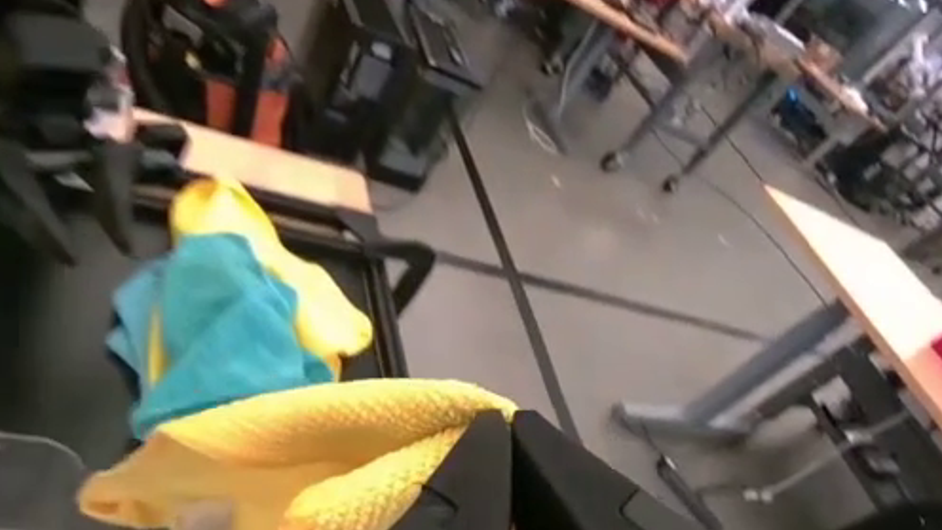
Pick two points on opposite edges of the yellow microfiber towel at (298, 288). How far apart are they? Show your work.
Actual size ≈ 24.6 cm
Opposite edges: (180, 191), (367, 346)
Apparent size = sqrt((367 - 180)^2 + (346 - 191)^2) = 243 px
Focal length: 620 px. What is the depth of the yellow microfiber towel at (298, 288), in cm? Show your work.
Depth = focal length * actual size / apparent size = 620 * 24.6 / 243 = 62.8 cm
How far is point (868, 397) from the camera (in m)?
2.222
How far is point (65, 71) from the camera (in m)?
0.371
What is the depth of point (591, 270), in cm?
321.2
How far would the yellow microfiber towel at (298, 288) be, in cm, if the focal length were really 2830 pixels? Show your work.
Depth = focal length * actual size / apparent size = 2830 * 24.6 / 243 = 286.5 cm
